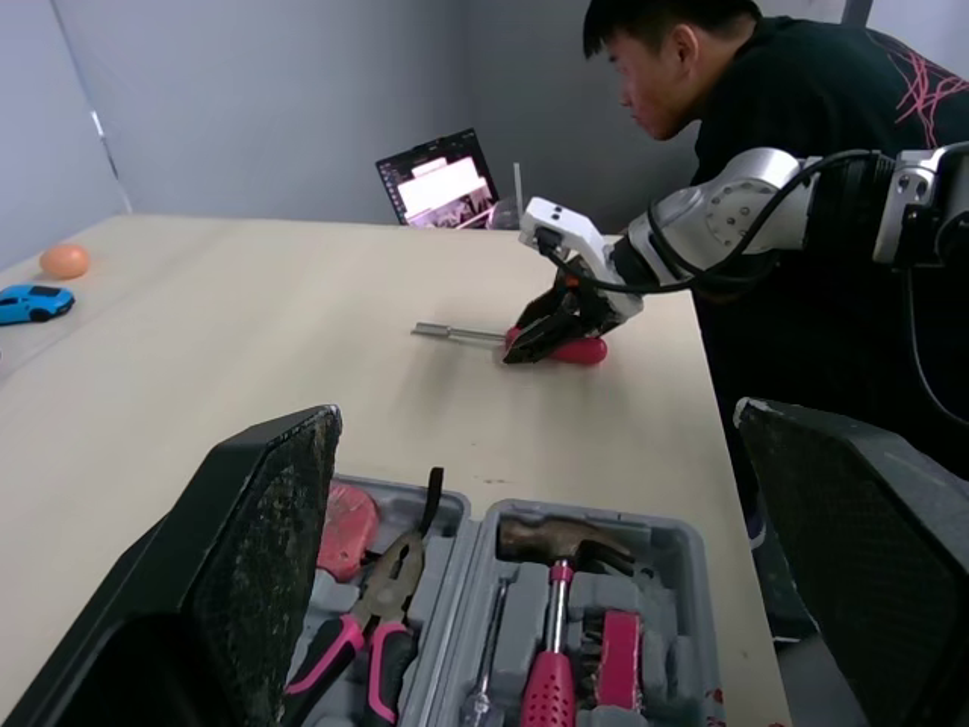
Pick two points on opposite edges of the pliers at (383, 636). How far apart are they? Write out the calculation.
Physical size ≈ 4.4 cm
Edge pixels: (327, 621), (417, 646)
Apparent size = sqrt((417 - 327)^2 + (646 - 621)^2) = 93 px
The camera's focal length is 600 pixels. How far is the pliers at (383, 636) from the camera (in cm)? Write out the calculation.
Depth = focal length * physical size / apparent size = 600 * 4.4 / 93 = 28.4 cm
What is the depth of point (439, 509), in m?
0.34
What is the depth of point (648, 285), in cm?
42.5
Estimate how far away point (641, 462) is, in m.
0.39
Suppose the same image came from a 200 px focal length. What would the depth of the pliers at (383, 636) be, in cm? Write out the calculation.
Depth = focal length * physical size / apparent size = 200 * 4.4 / 93 = 9.5 cm
